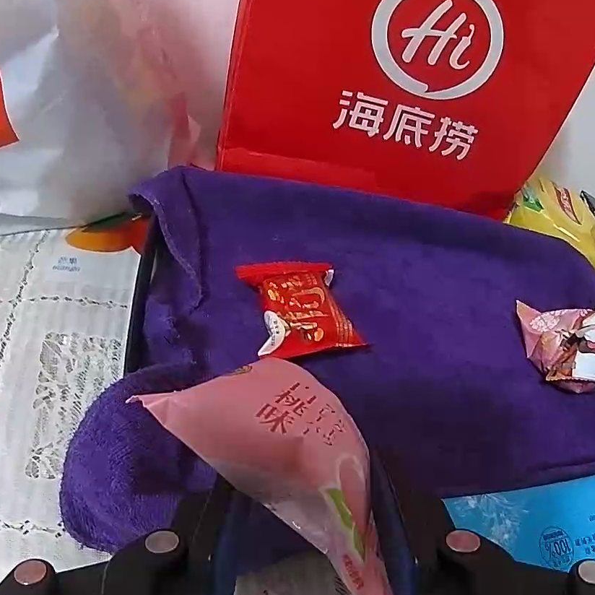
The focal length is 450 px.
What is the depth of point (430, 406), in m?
0.225
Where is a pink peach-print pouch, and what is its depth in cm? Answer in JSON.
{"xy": [289, 450], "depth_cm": 8.9}
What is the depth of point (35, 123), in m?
0.172
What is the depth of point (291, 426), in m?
0.092
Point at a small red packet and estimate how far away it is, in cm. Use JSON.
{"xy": [304, 317], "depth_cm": 21.4}
